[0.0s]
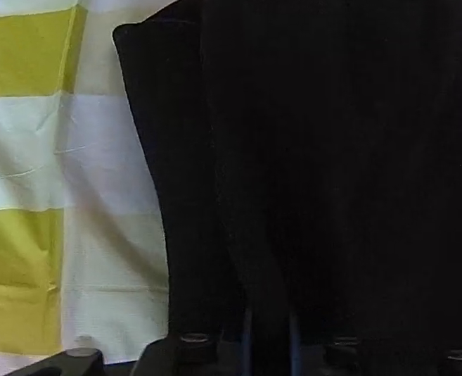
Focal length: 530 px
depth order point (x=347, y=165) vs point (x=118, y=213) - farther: point (x=118, y=213)
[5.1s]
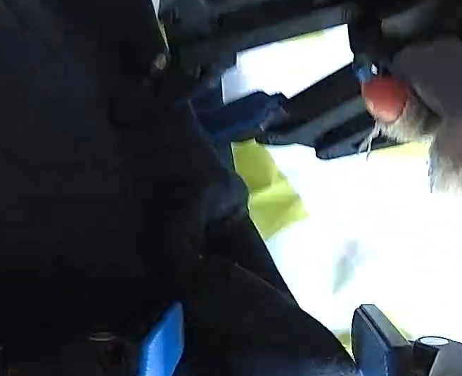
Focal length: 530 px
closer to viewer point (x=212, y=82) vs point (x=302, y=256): point (x=212, y=82)
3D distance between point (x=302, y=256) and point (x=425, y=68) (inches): 5
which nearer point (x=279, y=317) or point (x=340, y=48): point (x=279, y=317)
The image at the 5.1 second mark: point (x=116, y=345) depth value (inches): 4
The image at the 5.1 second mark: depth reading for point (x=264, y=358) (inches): 6
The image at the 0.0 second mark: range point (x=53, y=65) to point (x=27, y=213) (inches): 3
